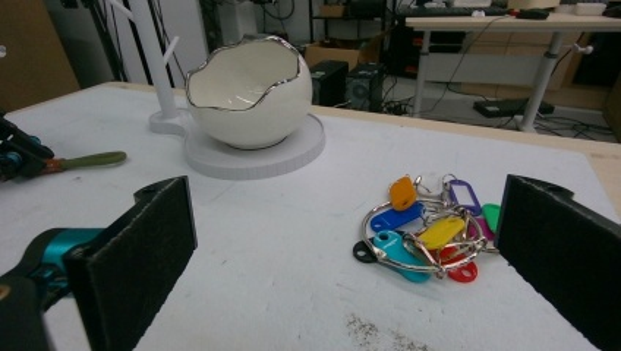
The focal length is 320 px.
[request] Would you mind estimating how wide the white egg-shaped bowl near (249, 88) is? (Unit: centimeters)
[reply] 12.2
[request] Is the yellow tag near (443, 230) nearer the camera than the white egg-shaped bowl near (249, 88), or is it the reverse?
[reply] yellow tag
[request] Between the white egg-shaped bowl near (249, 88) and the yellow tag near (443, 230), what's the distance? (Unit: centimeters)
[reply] 27.5
